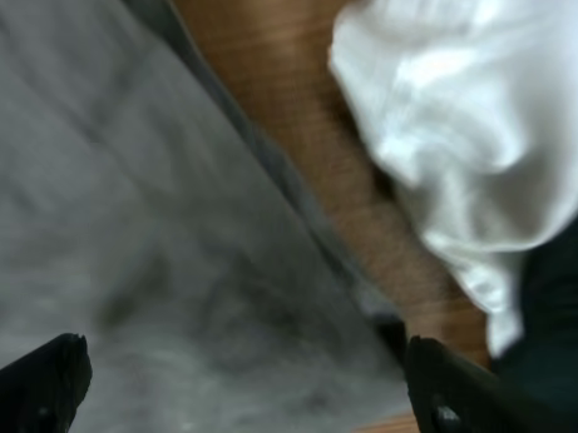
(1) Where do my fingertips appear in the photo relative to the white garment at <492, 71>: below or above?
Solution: In the photo, the fingertips are below the white garment at <492, 71>.
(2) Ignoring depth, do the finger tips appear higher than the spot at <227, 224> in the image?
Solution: No.
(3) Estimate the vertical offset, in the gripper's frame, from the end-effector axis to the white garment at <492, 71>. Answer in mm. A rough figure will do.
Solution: Move the gripper 62 mm up.
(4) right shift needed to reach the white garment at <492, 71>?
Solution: yes
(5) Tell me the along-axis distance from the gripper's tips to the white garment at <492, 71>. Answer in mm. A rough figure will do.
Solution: Around 10 mm forward.
